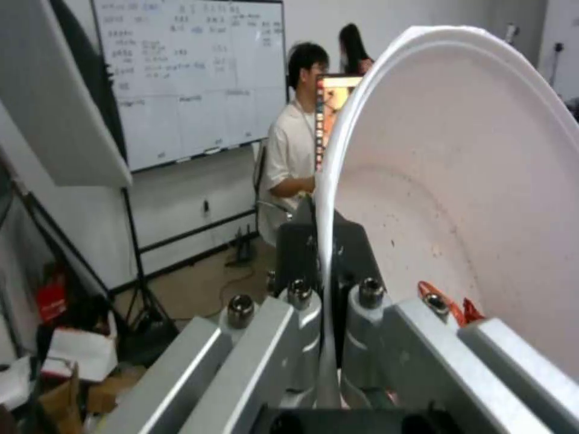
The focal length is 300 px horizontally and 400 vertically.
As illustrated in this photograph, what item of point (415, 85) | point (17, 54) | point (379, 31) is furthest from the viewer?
point (379, 31)

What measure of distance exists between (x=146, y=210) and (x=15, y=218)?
0.896 meters

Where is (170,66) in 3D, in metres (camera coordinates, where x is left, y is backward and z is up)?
(0.961, -2.394, 0.946)

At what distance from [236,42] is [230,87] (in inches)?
11.86

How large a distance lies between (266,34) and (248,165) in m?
0.986

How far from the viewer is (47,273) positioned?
7.560 feet

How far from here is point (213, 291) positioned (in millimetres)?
2592

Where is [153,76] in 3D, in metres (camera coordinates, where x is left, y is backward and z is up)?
(1.078, -2.336, 0.862)

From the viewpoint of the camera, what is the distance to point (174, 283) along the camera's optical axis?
8.938 feet

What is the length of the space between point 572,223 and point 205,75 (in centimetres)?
272.8

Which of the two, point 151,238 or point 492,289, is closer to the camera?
point 492,289

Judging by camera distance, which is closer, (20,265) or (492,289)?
(492,289)

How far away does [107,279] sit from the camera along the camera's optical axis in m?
2.619

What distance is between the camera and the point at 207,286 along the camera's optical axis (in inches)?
104.90

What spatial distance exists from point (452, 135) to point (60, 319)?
2.554m

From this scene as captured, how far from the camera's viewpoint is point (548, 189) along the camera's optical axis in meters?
0.210

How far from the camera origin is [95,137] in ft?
4.133

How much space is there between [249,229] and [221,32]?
58.76 inches

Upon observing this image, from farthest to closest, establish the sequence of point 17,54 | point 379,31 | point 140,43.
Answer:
point 379,31, point 140,43, point 17,54

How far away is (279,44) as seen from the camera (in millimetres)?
2944

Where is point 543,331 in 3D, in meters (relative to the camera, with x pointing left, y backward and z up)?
(-0.181, -0.205, -0.059)

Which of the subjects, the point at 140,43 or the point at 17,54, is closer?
the point at 17,54

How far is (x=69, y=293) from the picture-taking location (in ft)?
7.247
